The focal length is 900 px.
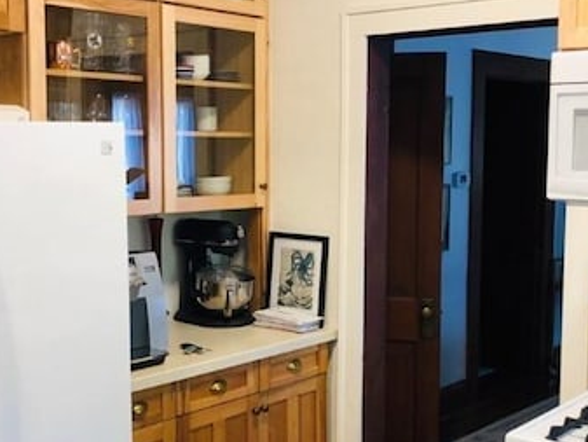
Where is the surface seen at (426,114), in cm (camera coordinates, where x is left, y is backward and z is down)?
(-57, -385, -45)

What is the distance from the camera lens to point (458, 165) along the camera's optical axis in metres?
5.02

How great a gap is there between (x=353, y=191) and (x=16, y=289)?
1458mm

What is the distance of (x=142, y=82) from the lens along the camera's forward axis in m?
3.18

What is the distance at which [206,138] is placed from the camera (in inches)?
137

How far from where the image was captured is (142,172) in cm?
317

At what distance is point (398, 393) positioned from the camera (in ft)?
13.0

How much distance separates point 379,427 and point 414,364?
1.74ft

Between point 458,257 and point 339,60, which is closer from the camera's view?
point 339,60

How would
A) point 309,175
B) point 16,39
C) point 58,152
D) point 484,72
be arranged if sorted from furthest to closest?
point 484,72, point 309,175, point 16,39, point 58,152

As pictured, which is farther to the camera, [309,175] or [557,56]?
[309,175]

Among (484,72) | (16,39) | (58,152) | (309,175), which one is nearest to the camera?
(58,152)

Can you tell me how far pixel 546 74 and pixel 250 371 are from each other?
3330 mm

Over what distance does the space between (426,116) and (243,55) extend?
845 mm

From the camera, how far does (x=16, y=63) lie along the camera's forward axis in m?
2.85

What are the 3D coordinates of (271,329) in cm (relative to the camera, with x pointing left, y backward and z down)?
(8, -338, 41)

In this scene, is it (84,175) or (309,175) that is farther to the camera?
(309,175)

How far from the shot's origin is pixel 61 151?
2.28 m

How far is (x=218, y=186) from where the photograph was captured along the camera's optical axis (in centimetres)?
347

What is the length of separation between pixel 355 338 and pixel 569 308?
3.07ft

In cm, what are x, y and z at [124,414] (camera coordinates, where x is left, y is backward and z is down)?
(46, -248, 53)

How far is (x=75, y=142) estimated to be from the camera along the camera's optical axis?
2306 millimetres

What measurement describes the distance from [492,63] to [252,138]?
2.10m
